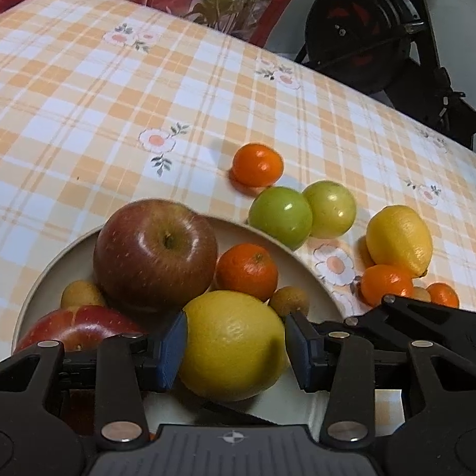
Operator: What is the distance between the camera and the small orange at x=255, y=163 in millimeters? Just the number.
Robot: 294
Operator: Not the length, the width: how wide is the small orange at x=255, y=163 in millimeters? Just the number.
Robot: 41
